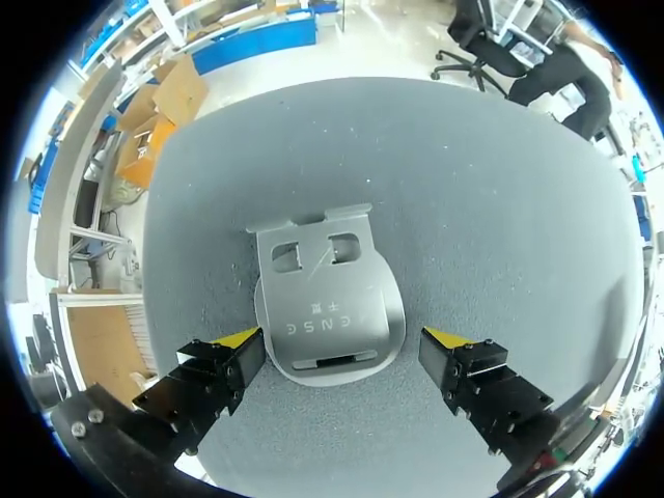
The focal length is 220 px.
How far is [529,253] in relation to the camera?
0.133m

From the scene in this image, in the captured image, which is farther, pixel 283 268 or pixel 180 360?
pixel 283 268

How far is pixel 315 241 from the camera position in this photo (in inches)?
4.30

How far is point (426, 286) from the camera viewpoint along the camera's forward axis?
0.130 metres

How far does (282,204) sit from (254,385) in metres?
0.122

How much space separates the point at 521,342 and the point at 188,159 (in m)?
0.320

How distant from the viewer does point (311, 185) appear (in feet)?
0.449

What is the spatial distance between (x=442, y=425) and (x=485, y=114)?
11.15 inches

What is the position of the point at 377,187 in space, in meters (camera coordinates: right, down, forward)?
(0.023, -0.045, 0.137)

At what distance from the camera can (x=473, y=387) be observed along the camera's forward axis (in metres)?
0.054

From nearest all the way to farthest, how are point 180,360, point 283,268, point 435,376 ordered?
point 180,360, point 435,376, point 283,268

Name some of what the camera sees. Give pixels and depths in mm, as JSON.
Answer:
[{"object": "metal phone stand", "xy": [327, 296], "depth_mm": 105}]

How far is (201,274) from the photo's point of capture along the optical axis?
0.128 m

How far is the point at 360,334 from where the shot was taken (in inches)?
4.03

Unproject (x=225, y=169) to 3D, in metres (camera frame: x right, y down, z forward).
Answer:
(-0.087, -0.065, 0.138)

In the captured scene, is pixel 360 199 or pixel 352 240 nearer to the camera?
pixel 352 240

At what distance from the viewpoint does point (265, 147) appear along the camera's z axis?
0.461 feet

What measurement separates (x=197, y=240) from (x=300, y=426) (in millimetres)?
150
